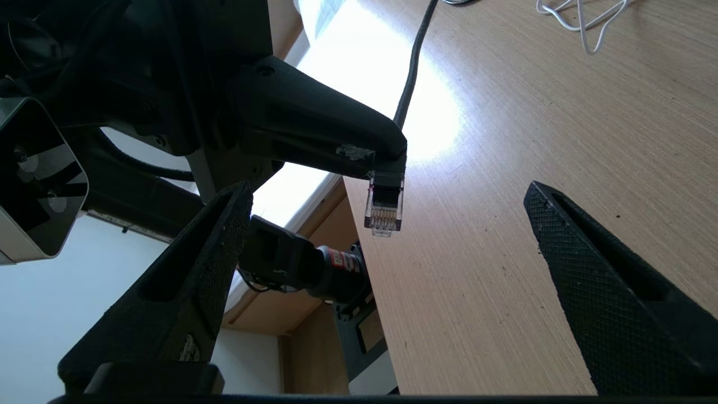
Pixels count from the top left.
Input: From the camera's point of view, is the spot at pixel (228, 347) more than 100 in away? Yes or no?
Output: no
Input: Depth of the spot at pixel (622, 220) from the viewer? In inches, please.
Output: ~10.5 in
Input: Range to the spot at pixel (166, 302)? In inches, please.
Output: ~2.8 in
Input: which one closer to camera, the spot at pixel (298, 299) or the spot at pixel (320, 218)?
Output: the spot at pixel (320, 218)
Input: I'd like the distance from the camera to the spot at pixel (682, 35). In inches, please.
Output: ~10.7 in
